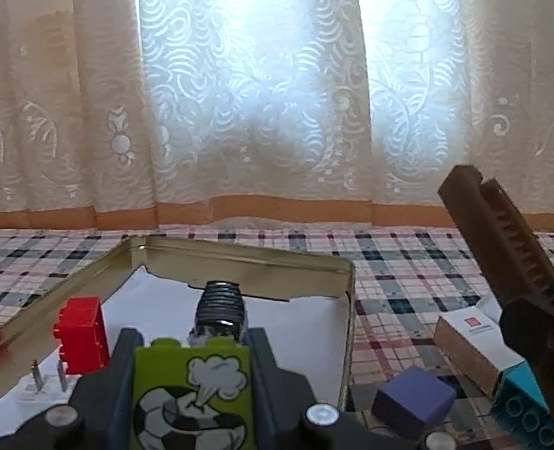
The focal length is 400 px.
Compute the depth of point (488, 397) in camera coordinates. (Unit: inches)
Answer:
8.9 inches
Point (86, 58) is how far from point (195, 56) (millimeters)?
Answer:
129 millimeters
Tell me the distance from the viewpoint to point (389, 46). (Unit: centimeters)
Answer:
43.9 centimeters
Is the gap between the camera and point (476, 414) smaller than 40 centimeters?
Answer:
yes
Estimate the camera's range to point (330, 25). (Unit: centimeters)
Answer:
41.1 centimeters
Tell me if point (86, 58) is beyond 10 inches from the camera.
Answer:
yes
